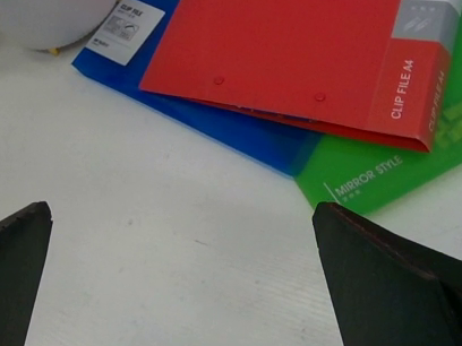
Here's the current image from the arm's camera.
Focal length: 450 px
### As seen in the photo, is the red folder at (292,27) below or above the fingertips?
Above

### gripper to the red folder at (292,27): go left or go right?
Right

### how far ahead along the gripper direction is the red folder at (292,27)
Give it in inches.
Approximately 9.9 in

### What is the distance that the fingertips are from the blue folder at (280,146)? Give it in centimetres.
Approximately 22.3 cm

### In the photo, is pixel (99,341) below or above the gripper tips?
Below

